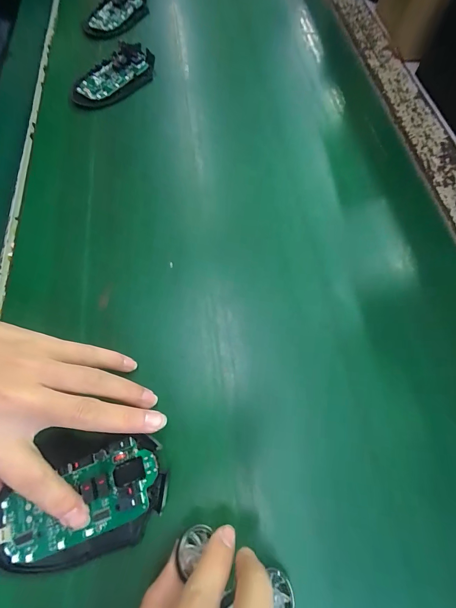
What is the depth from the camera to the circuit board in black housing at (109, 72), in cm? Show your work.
Edges: (81, 108), (148, 48)
Physical size across the line of sight: about 11.6 cm
Size in the image = sqrt((148 - 81)^2 + (108 - 48)^2) = 90 px
Focal length: about 280 px
Distance from the camera = focal length * physical size / size in the image = 280 * 11.6 / 90 = 36.1 cm
